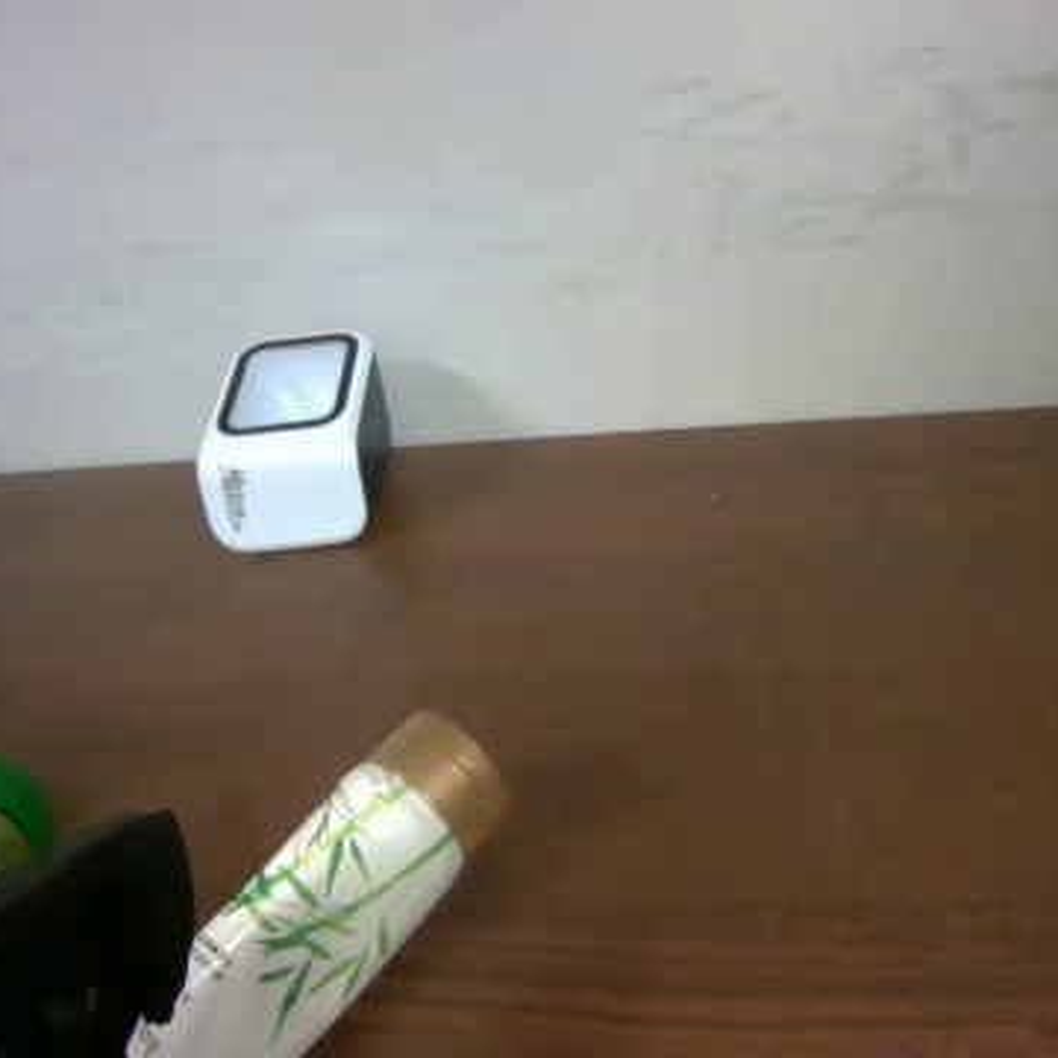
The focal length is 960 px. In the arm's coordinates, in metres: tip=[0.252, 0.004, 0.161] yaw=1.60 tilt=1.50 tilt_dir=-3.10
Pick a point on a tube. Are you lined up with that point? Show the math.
Tube: pixel (298, 941)
Where the gripper would land if lowered straight down: below the image
Offset right in the image ≈ -0.109 m
Offset up in the image ≈ 0.107 m
Image right, in the arm's axes = (cos(yaw), sin(yaw)) = (cos(1.60), sin(1.60)) = (-0.029, 1.000)
Image up, in the arm's axes = (-sin(yaw), cos(yaw)) = (-1.000, -0.029)
Move = offset right × image right + offset up × image up = -0.109 × (-0.029, 1.000) + 0.107 × (-1.000, -0.029) = (-0.104, -0.112) m
New position = tip + move = (0.252, 0.004) + (-0.104, -0.112) = (0.148, -0.108) m
Length of the move = √((-0.104)² + (-0.112)²) = 0.153 m
Lined up (within 0.02 m)? 0.153 ≥ 0.02, so no
